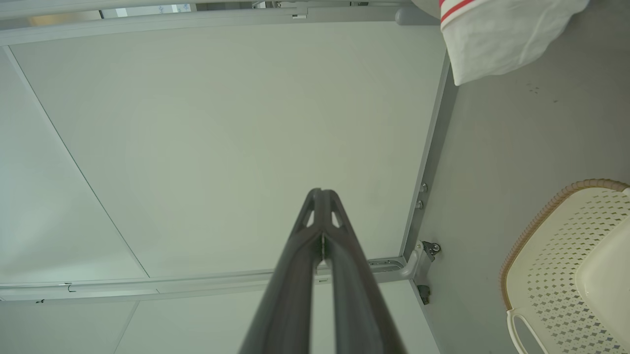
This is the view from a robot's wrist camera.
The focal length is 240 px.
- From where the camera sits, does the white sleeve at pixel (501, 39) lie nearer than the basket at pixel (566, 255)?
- yes
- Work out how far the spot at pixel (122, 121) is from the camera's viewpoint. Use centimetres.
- 70.6 cm.
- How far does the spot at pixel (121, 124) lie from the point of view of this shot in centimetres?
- The spot at pixel (121, 124) sits about 71.0 cm away.
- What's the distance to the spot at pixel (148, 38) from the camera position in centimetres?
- About 60.6 cm.
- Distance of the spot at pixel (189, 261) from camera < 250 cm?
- yes
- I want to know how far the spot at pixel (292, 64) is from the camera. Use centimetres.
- Roughly 66.7 cm.
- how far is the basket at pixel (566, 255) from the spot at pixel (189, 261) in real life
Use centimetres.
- Roughly 119.7 cm in a straight line.
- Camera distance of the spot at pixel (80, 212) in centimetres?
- The depth is 86.0 cm.
